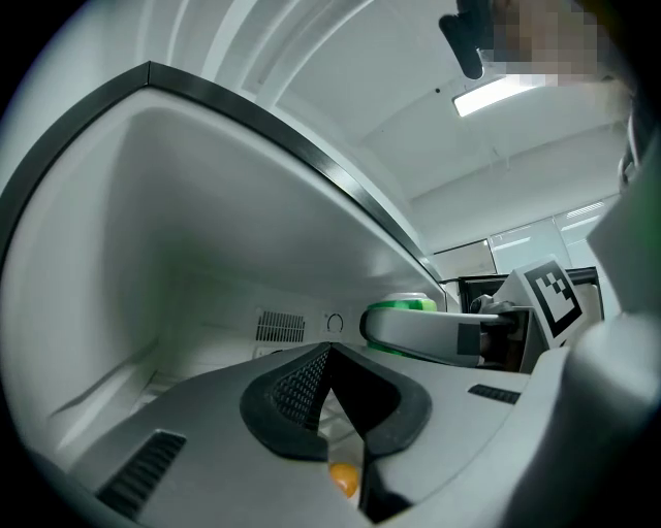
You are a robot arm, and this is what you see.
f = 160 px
pixel of the vent: (x=278, y=328)
the surface at (x=435, y=367) ↔ the surface at (x=409, y=314) distance (mm): 34
foreground pick, the surface at (x=256, y=140) vs the surface at (x=449, y=169): surface at (x=256, y=140)
